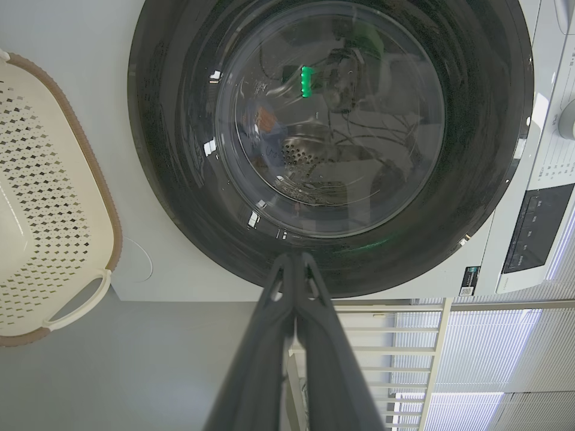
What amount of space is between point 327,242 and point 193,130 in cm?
23.6

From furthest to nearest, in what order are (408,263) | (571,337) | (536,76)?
1. (571,337)
2. (408,263)
3. (536,76)

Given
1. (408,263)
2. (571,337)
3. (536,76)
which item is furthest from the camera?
(571,337)

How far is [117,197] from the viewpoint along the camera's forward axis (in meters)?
0.458

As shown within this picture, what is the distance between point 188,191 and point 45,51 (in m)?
0.247

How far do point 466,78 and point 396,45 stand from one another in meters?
0.087

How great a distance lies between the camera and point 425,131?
0.364 m

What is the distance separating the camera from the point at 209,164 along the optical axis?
1.287ft

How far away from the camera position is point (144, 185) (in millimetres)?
443

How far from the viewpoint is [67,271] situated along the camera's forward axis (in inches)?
16.08

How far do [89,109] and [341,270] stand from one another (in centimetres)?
40.9

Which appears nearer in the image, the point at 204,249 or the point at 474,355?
the point at 204,249

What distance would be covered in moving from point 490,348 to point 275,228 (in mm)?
1585

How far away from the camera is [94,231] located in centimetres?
43.9

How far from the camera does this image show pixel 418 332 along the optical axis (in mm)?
1376

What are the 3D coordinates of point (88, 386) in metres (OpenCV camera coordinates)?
(-0.352, 0.303, 0.526)

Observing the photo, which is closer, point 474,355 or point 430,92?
point 430,92

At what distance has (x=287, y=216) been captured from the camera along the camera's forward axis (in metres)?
0.454

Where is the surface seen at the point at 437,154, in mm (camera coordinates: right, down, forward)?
(194, -80, 368)

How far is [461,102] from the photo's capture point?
0.314 meters

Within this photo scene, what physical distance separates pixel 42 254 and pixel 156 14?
14.57 inches

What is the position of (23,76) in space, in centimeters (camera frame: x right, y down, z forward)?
(-30.0, -15.8, 32.7)

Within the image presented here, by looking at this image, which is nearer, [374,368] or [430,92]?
[430,92]
